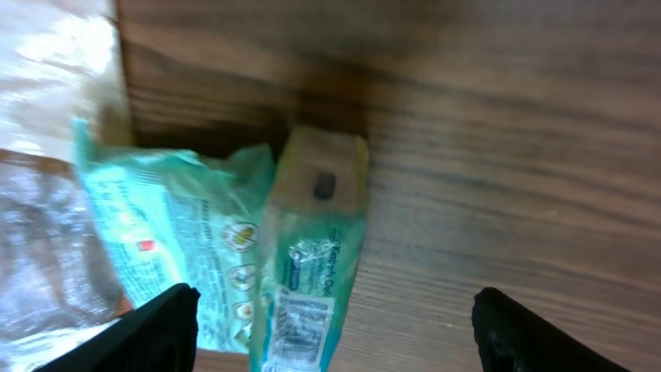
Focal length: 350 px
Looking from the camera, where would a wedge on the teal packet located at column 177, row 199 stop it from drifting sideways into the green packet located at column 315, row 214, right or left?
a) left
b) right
b) right
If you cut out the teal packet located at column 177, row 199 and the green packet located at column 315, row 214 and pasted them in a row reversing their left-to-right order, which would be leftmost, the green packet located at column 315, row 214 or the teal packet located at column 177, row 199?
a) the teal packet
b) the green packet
b) the green packet
